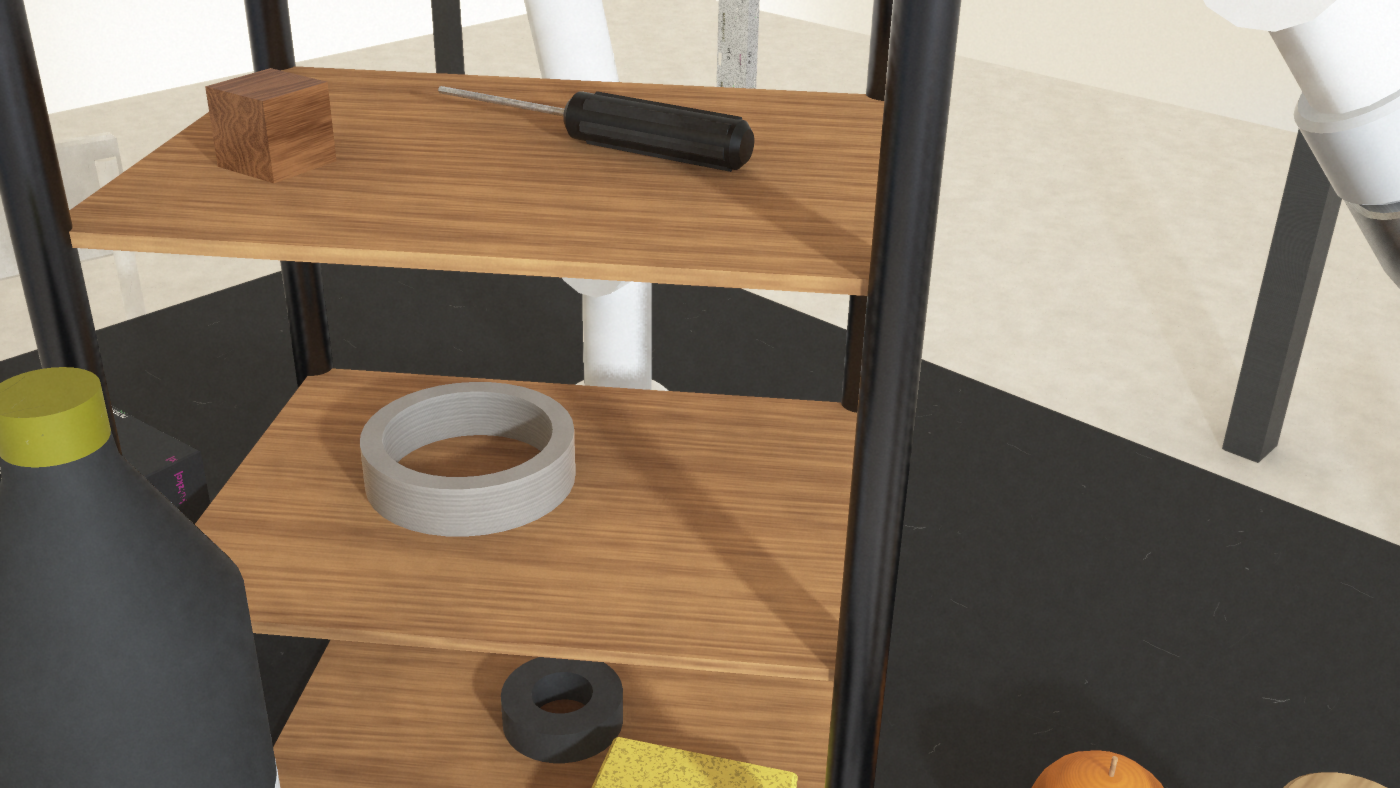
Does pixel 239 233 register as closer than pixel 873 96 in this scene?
Yes

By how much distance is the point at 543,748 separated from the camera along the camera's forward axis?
682mm

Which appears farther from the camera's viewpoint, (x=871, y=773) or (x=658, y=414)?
(x=658, y=414)

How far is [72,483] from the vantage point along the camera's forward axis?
15.11 inches

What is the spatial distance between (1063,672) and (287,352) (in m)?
0.65

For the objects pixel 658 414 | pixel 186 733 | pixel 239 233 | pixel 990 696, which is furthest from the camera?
pixel 990 696

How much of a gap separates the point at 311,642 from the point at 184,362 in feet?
1.27

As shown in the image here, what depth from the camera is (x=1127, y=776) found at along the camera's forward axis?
1.997ft

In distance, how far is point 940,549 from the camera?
86.7 centimetres

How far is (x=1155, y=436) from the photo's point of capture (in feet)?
9.43

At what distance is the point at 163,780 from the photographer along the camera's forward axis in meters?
0.41

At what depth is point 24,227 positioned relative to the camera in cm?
44.5

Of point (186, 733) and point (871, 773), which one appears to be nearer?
point (186, 733)

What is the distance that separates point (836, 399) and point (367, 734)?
468 millimetres

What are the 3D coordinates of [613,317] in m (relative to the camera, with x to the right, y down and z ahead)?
(-0.058, -0.051, 0.905)

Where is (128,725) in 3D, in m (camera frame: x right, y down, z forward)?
(-0.166, 0.096, 0.394)

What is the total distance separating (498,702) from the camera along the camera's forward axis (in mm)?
725

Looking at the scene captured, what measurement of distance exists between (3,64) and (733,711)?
1.538 feet

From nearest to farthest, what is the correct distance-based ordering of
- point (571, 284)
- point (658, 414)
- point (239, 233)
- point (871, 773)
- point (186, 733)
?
1. point (186, 733)
2. point (239, 233)
3. point (871, 773)
4. point (658, 414)
5. point (571, 284)

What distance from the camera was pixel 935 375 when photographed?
42.35 inches

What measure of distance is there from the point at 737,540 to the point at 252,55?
1.040 ft

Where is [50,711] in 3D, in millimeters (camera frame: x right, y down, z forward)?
(-184, 90, 384)

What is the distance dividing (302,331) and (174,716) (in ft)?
1.05
